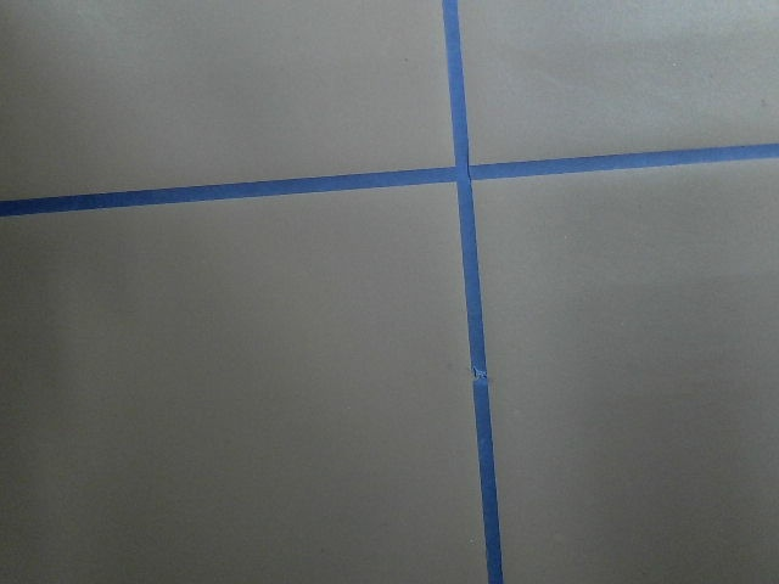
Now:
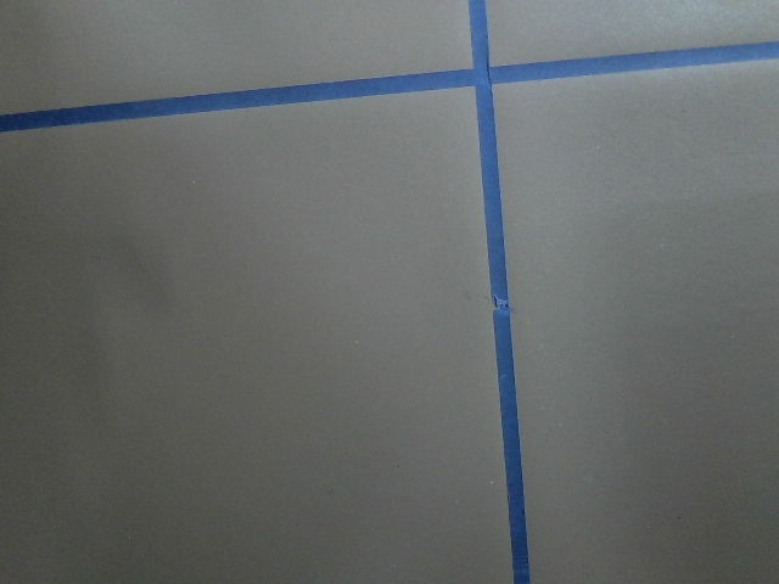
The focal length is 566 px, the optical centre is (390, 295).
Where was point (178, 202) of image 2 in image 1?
[188, 280]
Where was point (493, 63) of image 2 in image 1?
[473, 162]
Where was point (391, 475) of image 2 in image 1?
[379, 533]
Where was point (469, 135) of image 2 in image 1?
[451, 224]
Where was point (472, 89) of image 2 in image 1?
[454, 184]
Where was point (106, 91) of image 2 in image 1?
[127, 180]
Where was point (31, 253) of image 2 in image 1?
[50, 324]
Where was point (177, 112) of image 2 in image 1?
[190, 199]
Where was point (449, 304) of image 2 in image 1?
[433, 375]
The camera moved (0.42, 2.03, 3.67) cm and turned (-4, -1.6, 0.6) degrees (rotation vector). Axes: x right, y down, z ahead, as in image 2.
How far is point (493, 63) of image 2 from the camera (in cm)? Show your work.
Match in image 1: (473, 162)
Lens distortion: small
With the camera's turn undone = (473, 162) rotated by (4, 1.6, -0.6) degrees = (489, 118)
Parallax in y = 118 - 63 = 55 px
Pixels from centre = 118 - 295 = -177 px
Depth = (focal length * move down - pixels from centre * move ahead) / parallax = (566 * 2.03 - (-177) * 3.67) / 55 = (1148.98 - (-649.59)) / 55 = 1798.57 / 55 = 32.7 cm
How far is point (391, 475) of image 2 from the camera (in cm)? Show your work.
Match in image 1: (379, 533)
Lens distortion: small
With the camera's turn undone = (379, 533) rotated by (4, 1.6, -0.6) degrees = (397, 488)
Parallax in y = 488 - 475 = 13 px
Pixels from centre = 488 - 295 = 193 px
Depth = (focal length * move down - pixels from centre * move ahead) / parallax = (566 * 2.03 - 193 * 3.67) / 13 = (1148.98 - 708.31) / 13 = 440.67 / 13 = 33.9 cm
